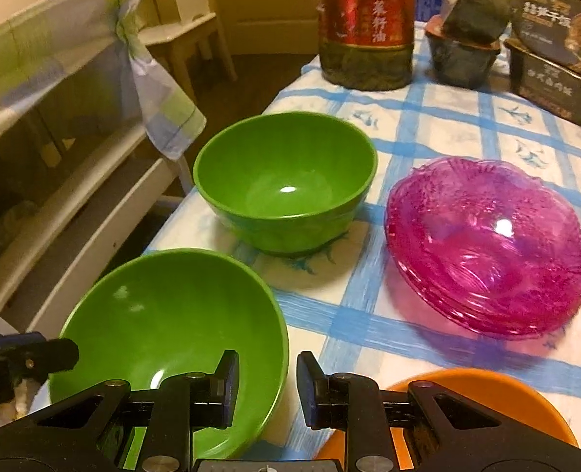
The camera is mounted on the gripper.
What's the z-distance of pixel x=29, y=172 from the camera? It's about 0.845 meters away.
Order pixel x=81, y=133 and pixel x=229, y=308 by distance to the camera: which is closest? Pixel x=229, y=308, I think.
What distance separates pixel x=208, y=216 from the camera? It's roughly 0.363 meters from the lens.
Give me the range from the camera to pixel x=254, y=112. That's 1.494 meters.
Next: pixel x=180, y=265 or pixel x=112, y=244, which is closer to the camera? Pixel x=180, y=265 is closer to the camera.
